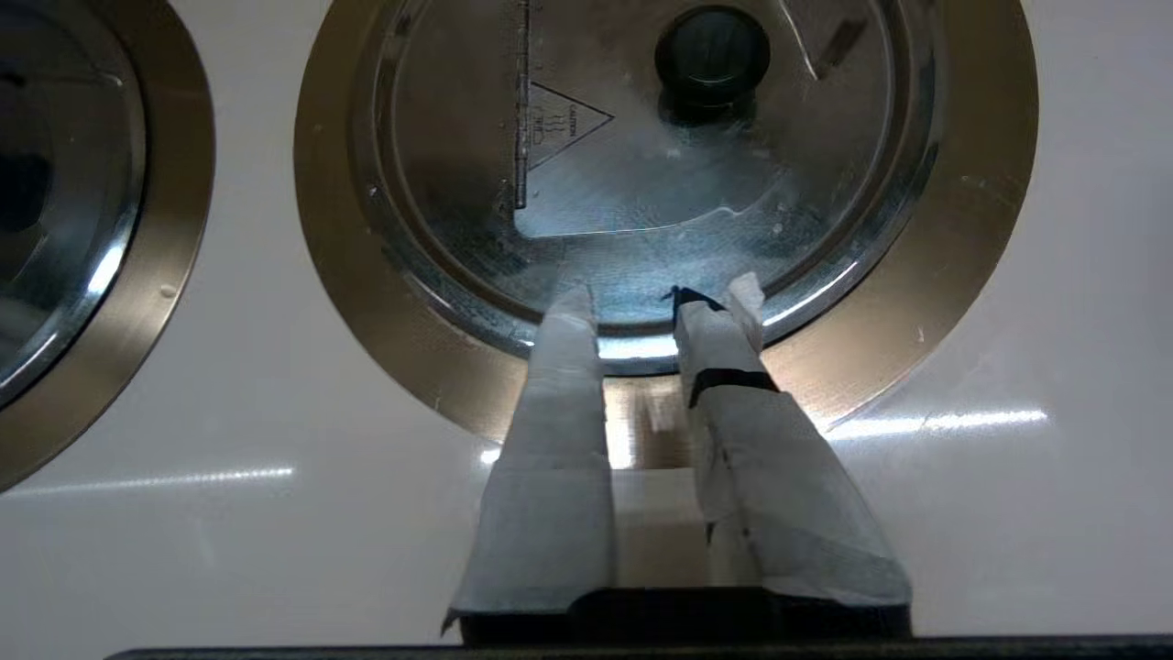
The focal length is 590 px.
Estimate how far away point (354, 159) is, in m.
0.254
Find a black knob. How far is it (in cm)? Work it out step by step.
Pixel: (715, 44)
Endpoints: (655, 56), (770, 56)
Span in the image = 770 - 655 = 115 px
Real span ≈ 4.3 cm
Depth = focal length * real span / span in the image = 590 * 4.3 / 115 = 22.1 cm
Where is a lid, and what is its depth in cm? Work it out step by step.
Pixel: (645, 148)
Endpoints: (363, 187), (917, 187)
Span in the image = 917 - 363 = 554 px
Real span ≈ 21.9 cm
Depth = focal length * real span / span in the image = 590 * 21.9 / 554 = 23.3 cm
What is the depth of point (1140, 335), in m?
0.193
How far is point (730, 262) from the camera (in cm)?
22.3
